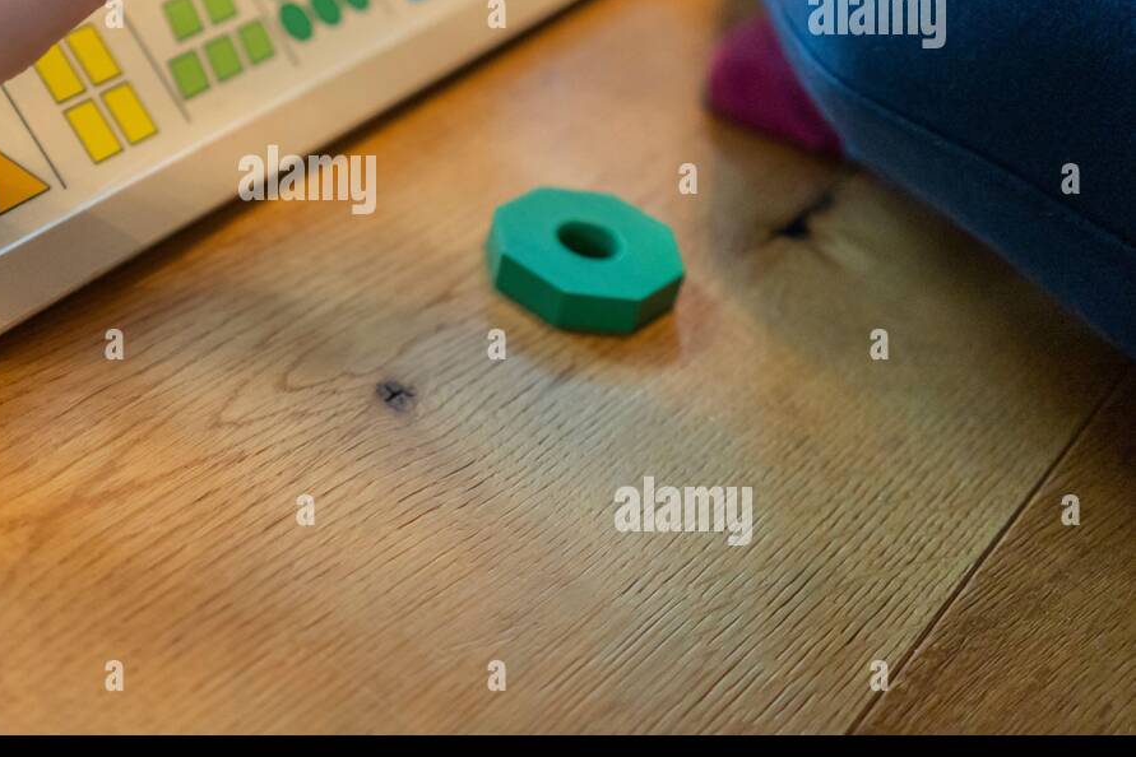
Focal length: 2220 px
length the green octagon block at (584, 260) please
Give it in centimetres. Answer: I make the green octagon block at (584, 260) about 3.8 centimetres.
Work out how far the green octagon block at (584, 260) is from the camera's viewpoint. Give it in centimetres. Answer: It's about 42.1 centimetres away.
